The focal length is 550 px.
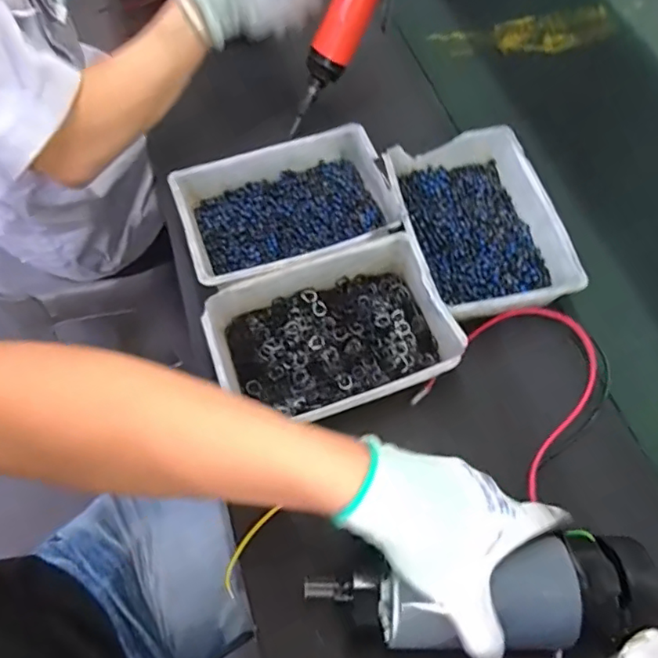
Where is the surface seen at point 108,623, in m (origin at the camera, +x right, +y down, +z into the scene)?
(-0.194, 0.259, 0.489)

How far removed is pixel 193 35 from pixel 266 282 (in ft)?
0.829

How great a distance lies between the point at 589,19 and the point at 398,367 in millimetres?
630

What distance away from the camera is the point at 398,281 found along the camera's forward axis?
53.3 centimetres

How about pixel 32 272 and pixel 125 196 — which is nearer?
pixel 125 196

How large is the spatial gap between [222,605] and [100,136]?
0.468m

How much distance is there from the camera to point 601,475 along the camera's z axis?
448 millimetres

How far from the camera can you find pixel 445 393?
0.508 m

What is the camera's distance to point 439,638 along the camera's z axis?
0.351 metres

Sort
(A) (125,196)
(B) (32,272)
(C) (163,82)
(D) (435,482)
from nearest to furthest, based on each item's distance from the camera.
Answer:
(D) (435,482) → (C) (163,82) → (A) (125,196) → (B) (32,272)

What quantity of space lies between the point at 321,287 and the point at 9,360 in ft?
0.907

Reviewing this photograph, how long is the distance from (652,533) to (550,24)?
2.245ft

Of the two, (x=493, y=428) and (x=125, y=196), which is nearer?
(x=493, y=428)

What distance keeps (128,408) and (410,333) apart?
276mm

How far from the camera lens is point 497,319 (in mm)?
520

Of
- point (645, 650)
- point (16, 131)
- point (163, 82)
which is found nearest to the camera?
point (645, 650)

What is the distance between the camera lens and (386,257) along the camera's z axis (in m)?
0.524

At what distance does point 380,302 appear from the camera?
1.687 feet

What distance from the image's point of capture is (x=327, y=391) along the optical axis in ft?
1.583

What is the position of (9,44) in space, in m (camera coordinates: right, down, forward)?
(-0.257, -0.228, 0.448)

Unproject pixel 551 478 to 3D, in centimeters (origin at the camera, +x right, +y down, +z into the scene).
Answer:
(18.0, 12.1, 44.5)

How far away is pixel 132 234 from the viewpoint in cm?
78.2

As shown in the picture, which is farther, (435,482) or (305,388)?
(305,388)
